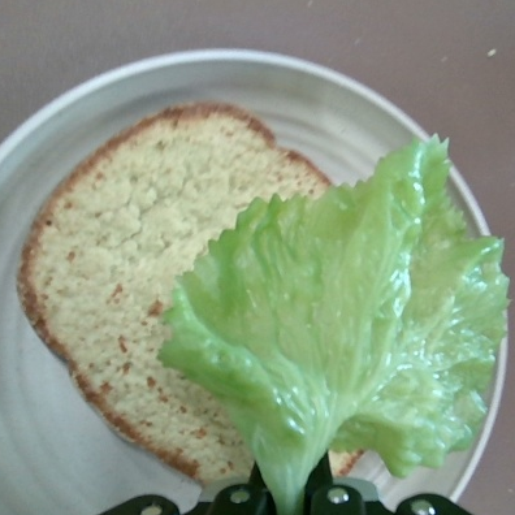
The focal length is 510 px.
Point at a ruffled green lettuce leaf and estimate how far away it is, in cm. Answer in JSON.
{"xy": [350, 333], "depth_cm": 12.5}
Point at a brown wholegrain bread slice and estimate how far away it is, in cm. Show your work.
Location: (142, 308)
Opposite edges: (116, 430), (207, 105)
Size in the image = √((207 − 116)² + (430 − 105)²) = 337 px
Real size ≈ 11.1 cm
Depth = focal length × real size ÷ size in the image = 510 × 11.1 ÷ 337 = 16.8 cm
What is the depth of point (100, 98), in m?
0.158
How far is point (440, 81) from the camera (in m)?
0.228
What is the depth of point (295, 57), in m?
0.204
